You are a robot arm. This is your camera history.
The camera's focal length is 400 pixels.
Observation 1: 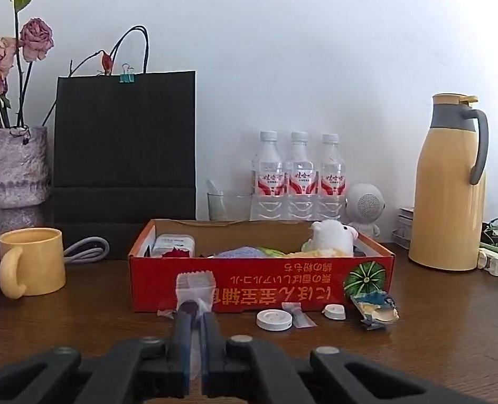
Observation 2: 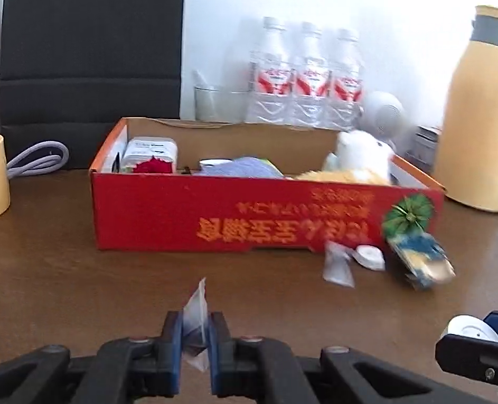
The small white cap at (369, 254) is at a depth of 0.352 m.
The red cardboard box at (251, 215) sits 0.330 m from the camera.
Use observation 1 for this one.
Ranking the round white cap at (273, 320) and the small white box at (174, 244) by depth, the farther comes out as the small white box.
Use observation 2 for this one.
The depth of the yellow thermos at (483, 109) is 0.502 m.
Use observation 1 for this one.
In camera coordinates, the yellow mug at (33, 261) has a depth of 0.465 m.
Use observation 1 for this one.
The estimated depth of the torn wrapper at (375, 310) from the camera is 0.432 m.
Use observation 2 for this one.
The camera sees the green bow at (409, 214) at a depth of 0.361 m.
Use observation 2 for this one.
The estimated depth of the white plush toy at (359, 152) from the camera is 0.398 m.
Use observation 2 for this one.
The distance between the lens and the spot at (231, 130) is 0.529 m.
